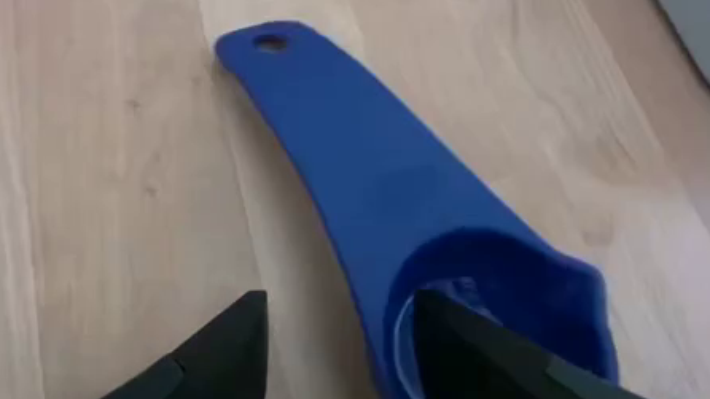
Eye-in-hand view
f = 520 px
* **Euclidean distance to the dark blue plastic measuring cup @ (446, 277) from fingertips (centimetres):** 3
